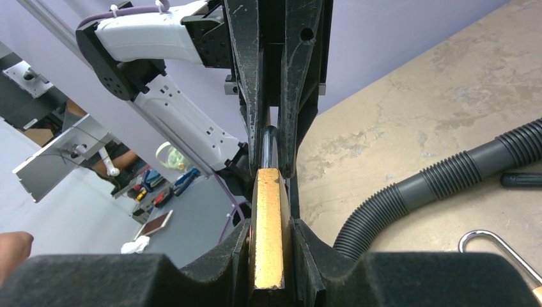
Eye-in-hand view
the spot at [430, 206] distance from lens = 392 mm
distance from the spot at [376, 235] to the spot at [89, 151] = 1270 mm
the spot at [376, 235] camera depth = 400 mm
closest to lens, the spot at [27, 137] or the spot at [89, 151] = the spot at [89, 151]
depth order the spot at [199, 96] vs the spot at [364, 109] - farther = the spot at [199, 96]
